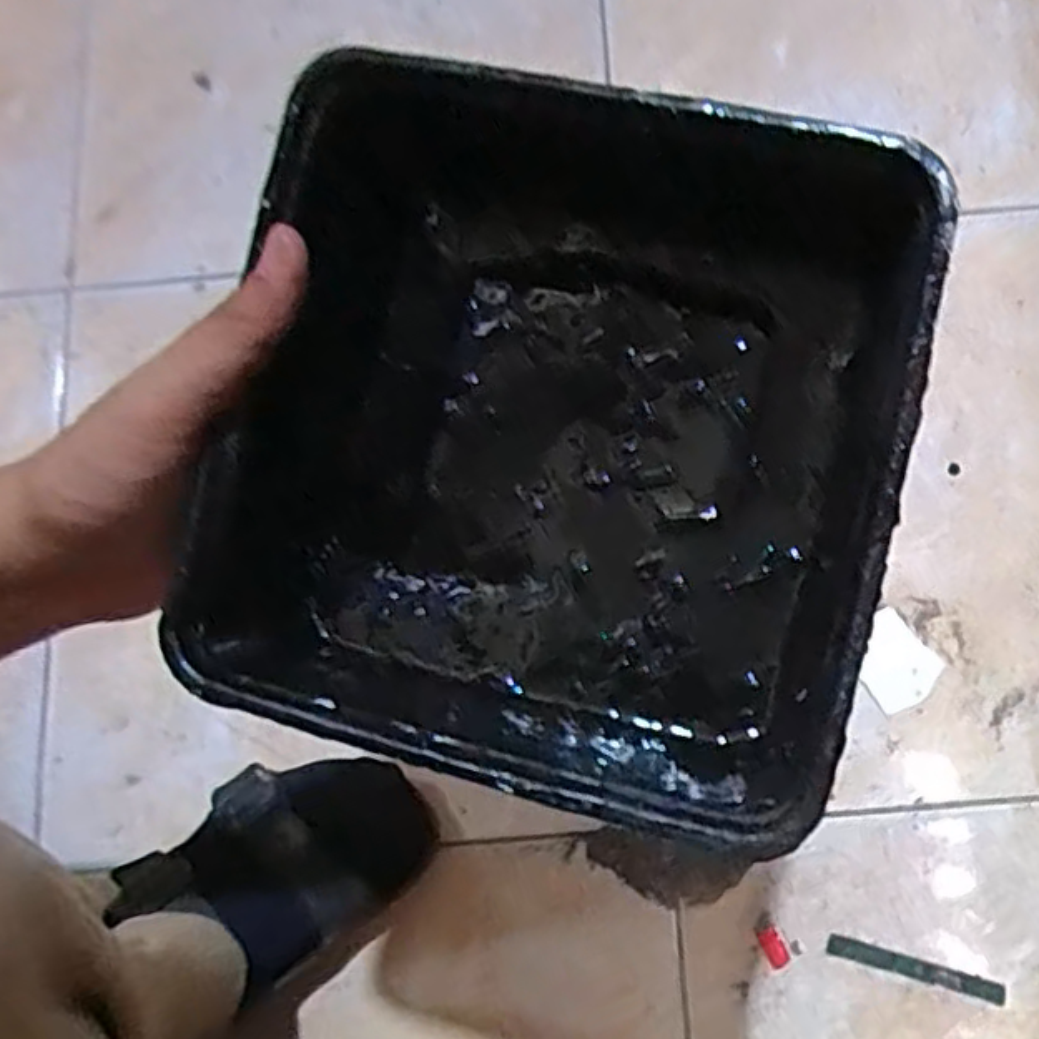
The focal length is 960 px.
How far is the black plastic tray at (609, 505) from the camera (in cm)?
29.4
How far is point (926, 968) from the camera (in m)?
0.566
